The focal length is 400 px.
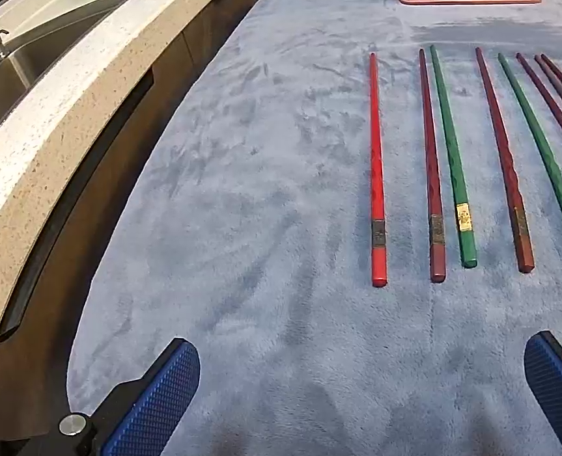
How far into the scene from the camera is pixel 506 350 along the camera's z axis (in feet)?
0.514

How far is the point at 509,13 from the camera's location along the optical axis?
1.154 ft

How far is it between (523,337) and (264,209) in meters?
0.166

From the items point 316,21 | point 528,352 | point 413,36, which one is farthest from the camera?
point 316,21

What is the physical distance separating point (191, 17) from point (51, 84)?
0.199m

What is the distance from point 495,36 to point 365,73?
0.148m

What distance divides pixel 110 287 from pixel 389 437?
7.54 inches

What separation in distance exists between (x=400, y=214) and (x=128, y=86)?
0.276 m

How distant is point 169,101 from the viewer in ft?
1.455

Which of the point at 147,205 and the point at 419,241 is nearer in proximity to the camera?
the point at 419,241

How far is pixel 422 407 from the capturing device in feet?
0.507

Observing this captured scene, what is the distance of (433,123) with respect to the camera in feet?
0.852

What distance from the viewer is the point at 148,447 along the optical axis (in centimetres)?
8.4

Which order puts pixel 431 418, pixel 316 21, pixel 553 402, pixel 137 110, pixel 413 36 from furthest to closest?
1. pixel 316 21
2. pixel 137 110
3. pixel 413 36
4. pixel 431 418
5. pixel 553 402

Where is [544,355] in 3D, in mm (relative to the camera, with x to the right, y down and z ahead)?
(70, 36, 88)

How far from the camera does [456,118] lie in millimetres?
260

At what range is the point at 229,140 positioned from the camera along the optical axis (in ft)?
1.010

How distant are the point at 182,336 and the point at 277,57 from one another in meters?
0.287

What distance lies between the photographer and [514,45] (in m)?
0.305

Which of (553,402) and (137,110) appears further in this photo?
(137,110)

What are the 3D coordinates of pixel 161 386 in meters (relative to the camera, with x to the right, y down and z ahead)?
(-0.033, 0.041, 0.097)

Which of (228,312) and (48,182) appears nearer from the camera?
(228,312)

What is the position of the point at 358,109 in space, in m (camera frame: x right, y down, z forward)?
(0.057, -0.091, 0.293)
